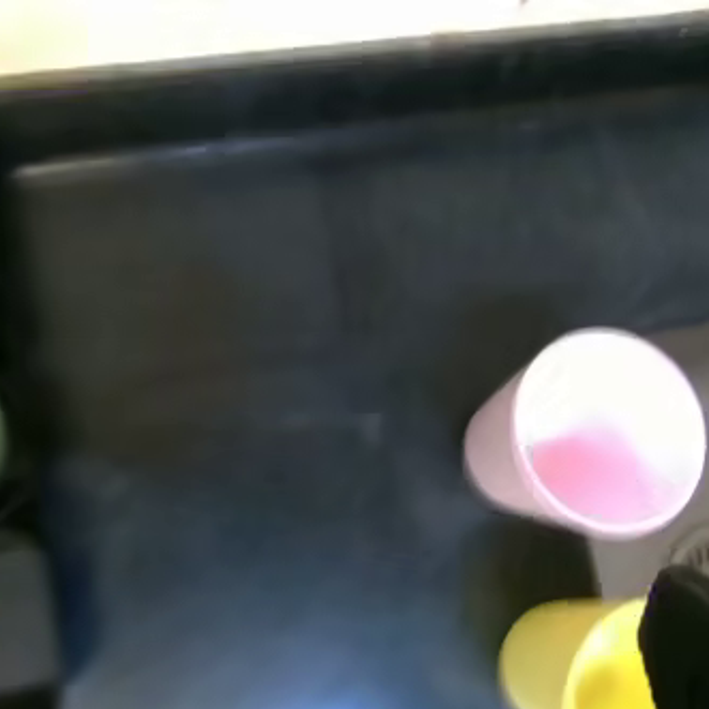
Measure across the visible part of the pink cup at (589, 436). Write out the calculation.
Real size ≈ 7.9 cm
Endpoints: (561, 526), (622, 332)
Size in pixels = √((622 - 561)² + (526 - 332)²) = 203 px
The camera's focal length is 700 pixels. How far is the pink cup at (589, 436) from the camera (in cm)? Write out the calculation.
Distance = focal length · real size / size in pixels = 700 · 7.9 / 203 = 27.2 cm
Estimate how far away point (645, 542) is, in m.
0.349
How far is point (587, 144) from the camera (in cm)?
39.2
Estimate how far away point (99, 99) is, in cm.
30.3
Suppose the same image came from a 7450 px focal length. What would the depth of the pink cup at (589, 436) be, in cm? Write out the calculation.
Distance = focal length · real size / size in pixels = 7450 · 7.9 / 203 = 289.9 cm
